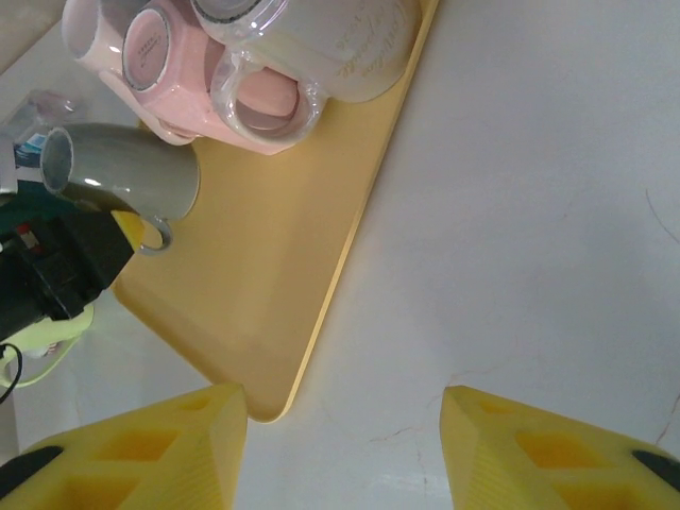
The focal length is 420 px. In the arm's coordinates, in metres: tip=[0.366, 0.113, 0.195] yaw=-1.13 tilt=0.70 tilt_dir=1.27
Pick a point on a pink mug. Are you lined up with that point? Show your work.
Pink mug: at (171, 57)
Where the gripper would land if lowered vertically: (503, 307)
Error right in the image ≈ -0.152 m
Error up in the image ≈ 0.139 m
Image right, in the arm's axes = (cos(yaw), sin(yaw)) = (cos(-1.13), sin(-1.13)) = (0.427, -0.904)
Image up, in the arm's axes = (-sin(yaw), cos(yaw)) = (0.904, 0.427)
Move = error right * image right + error up * image up = -0.152 * (0.427, -0.904) + 0.139 * (0.904, 0.427) = (0.061, 0.197) m
Target = tip + move = (0.366, 0.113) + (0.061, 0.197) = (0.427, 0.310) m
Distance to move = sqrt(0.061^2 + 0.197^2) = 0.206 m
Lined up (within 0.02 m)? 0.206 >= 0.02, so no
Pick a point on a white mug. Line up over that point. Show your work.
White mug: at (345, 48)
Where the gripper would land if lowered vertically: (503, 307)
Error right in the image ≈ -0.069 m
Error up in the image ≈ 0.143 m
Image right, in the arm's axes = (cos(yaw), sin(yaw)) = (cos(-1.13), sin(-1.13)) = (0.427, -0.904)
Image up, in the arm's axes = (-sin(yaw), cos(yaw)) = (0.904, 0.427)
Move = error right * image right + error up * image up = -0.069 * (0.427, -0.904) + 0.143 * (0.904, 0.427) = (0.100, 0.123) m
Target = tip + move = (0.366, 0.113) + (0.100, 0.123) = (0.466, 0.236) m
Distance to move = sqrt(0.100^2 + 0.123^2) = 0.159 m
Already lined up (within 0.02 m)? 0.159 >= 0.02, so no
